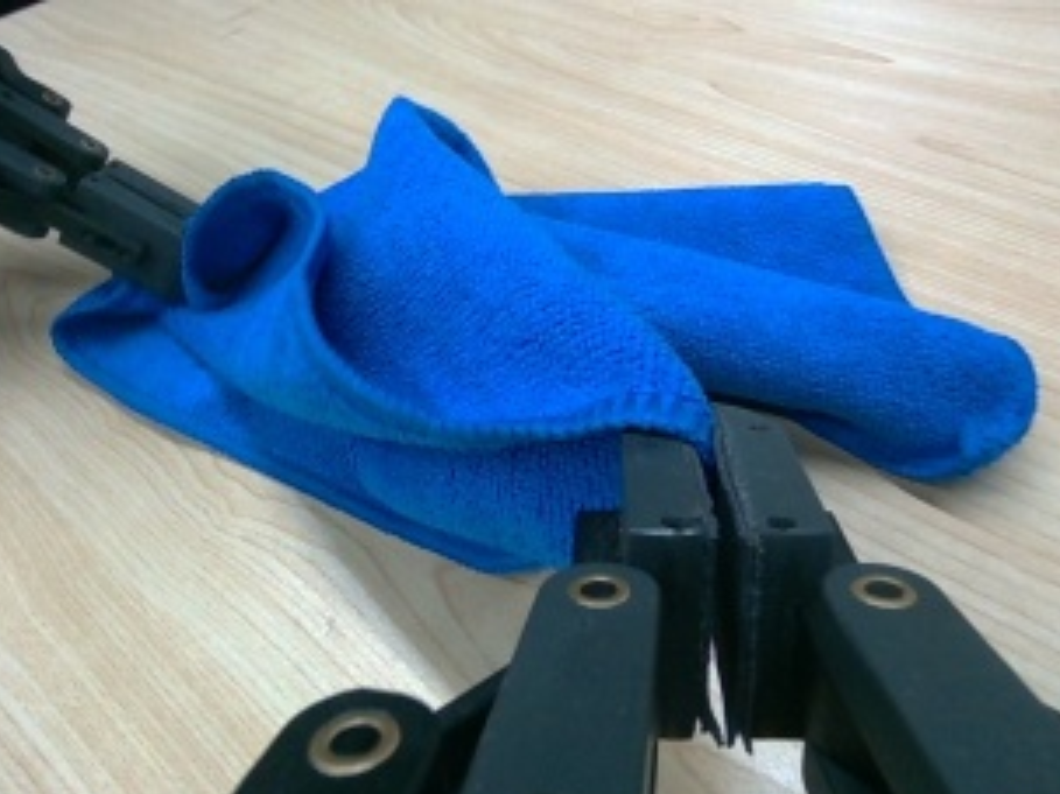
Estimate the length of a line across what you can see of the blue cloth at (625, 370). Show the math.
Actual size ≈ 21.5 cm
Opposite edges: (187, 284), (1007, 446)
Size in pixels = sqrt((1007 - 187)^2 + (446 - 284)^2) = 836 px
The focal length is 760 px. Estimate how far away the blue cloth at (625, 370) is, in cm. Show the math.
Depth = focal length * actual size / size in pixels = 760 * 21.5 / 836 = 19.5 cm
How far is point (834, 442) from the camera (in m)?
0.185
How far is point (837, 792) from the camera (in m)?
0.066
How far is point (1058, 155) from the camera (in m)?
0.260
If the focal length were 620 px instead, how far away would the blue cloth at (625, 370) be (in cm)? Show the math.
Depth = focal length * actual size / size in pixels = 620 * 21.5 / 836 = 15.9 cm
